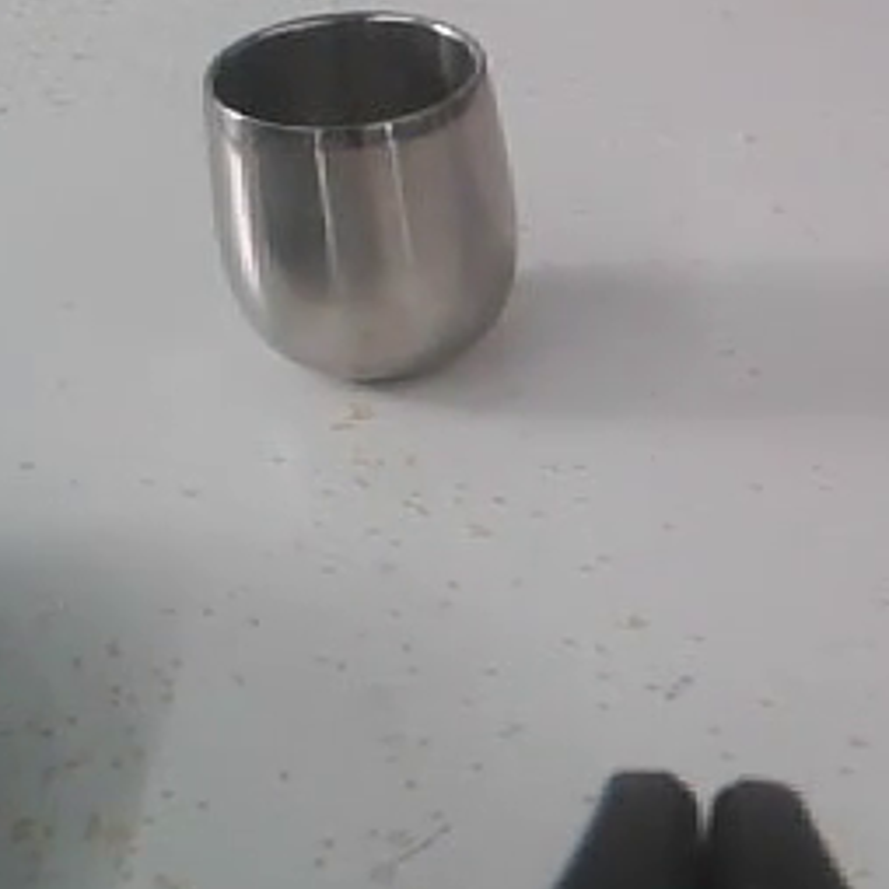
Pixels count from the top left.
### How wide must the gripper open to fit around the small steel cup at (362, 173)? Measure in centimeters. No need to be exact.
It measures about 7cm.

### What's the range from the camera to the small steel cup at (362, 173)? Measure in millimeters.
Estimated at 400mm.

